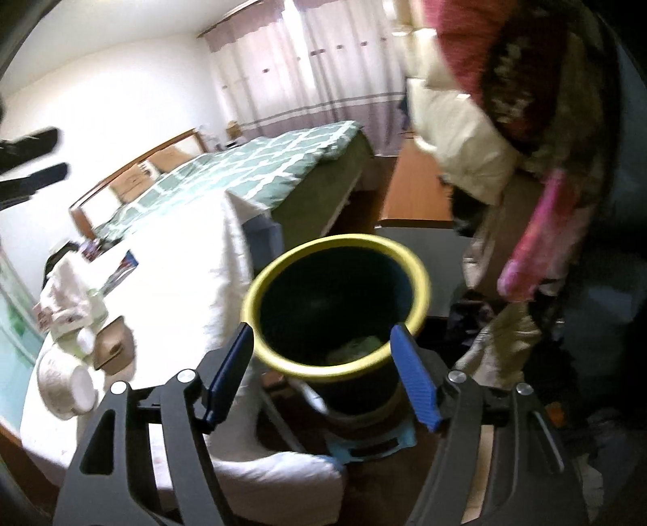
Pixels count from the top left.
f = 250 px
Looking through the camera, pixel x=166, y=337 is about 0.238 m away.
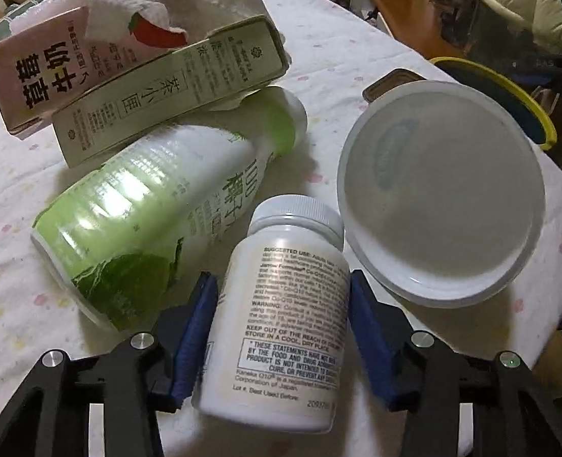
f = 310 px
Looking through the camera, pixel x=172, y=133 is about 0.121 m away.
